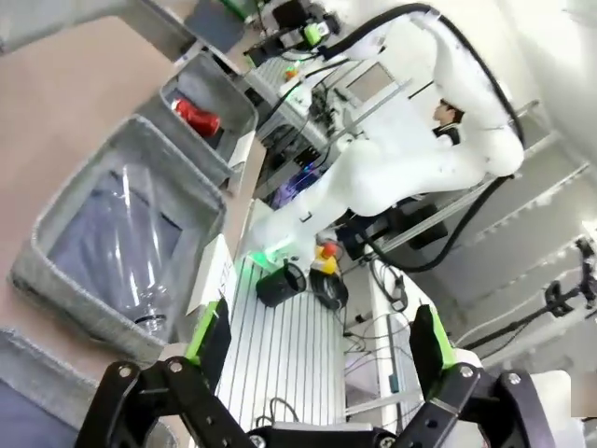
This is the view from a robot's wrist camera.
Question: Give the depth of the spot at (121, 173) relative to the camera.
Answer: I'd say 19.1 in.

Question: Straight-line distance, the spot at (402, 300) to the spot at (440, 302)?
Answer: It comes to 64.8 in.

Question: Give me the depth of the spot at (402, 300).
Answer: Its depth is about 44.7 in.

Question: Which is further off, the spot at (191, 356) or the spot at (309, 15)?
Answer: The spot at (309, 15), by depth.

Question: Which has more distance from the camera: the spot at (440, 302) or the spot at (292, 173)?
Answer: My answer is the spot at (440, 302).

